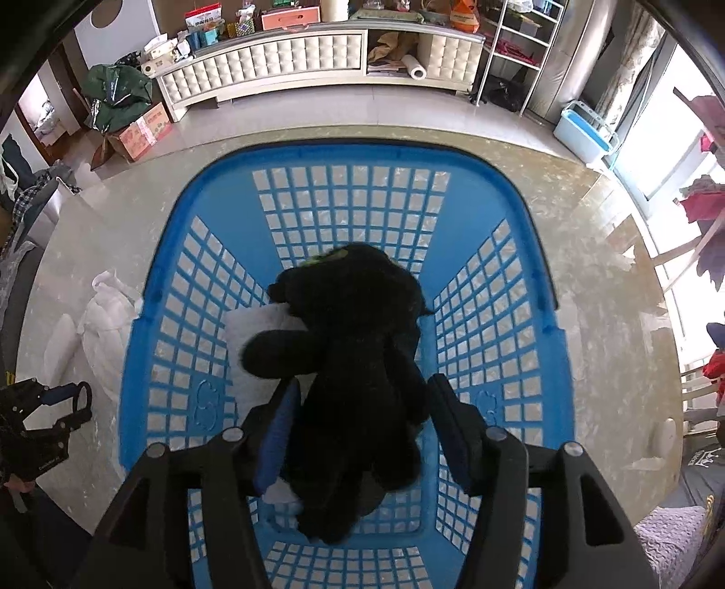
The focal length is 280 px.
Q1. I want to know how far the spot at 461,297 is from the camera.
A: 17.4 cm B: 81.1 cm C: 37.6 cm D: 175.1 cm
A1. A: 17.4 cm

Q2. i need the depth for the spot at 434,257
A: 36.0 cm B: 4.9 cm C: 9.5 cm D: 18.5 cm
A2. D: 18.5 cm

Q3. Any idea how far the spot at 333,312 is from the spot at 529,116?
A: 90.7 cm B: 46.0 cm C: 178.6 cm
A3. C: 178.6 cm

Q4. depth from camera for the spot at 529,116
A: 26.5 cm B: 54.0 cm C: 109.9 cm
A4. C: 109.9 cm

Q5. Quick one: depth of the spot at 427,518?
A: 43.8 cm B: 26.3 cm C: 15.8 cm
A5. C: 15.8 cm

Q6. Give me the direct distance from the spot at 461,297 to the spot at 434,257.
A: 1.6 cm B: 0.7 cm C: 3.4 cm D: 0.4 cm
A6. C: 3.4 cm

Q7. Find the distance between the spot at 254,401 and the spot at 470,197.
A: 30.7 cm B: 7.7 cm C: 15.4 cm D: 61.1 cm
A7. C: 15.4 cm

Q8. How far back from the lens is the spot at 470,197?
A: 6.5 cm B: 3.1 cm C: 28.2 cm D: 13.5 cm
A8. D: 13.5 cm

